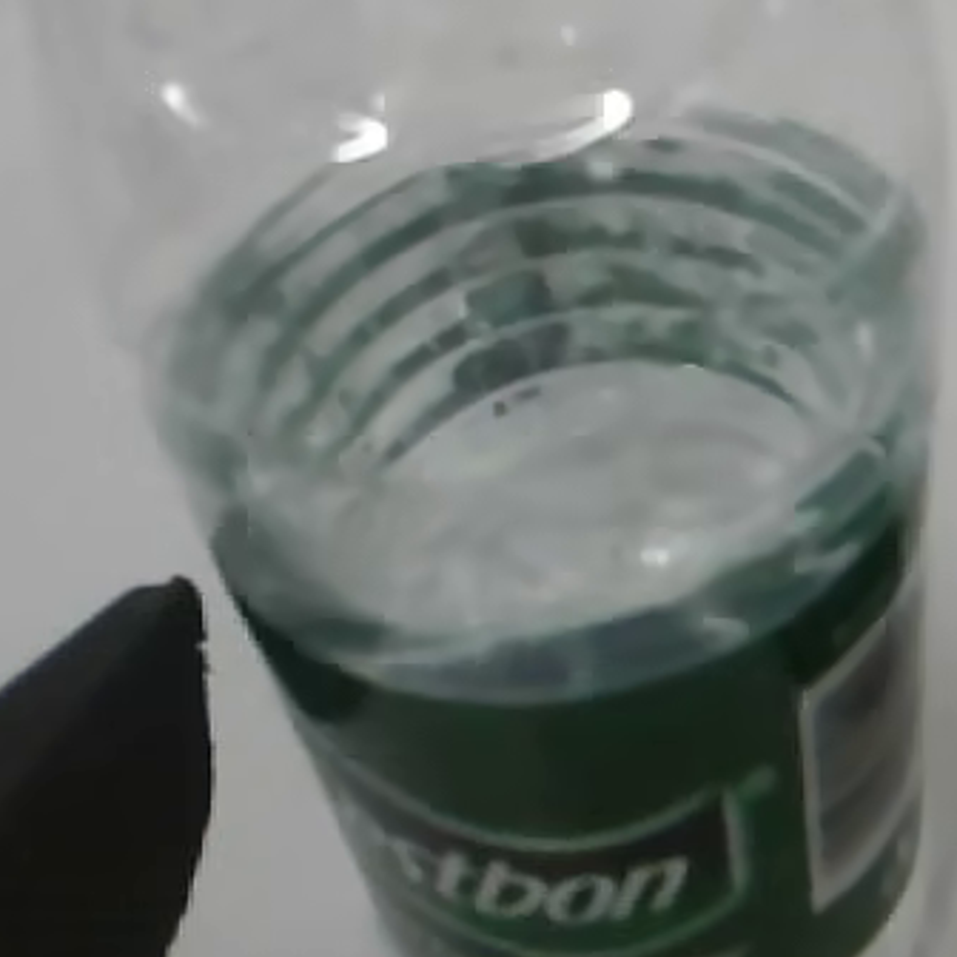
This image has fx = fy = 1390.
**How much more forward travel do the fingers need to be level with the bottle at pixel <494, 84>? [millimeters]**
Approximately 213mm.

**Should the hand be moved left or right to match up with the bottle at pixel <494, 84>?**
Should be left.

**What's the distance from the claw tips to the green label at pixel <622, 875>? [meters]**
0.024m, roughly.

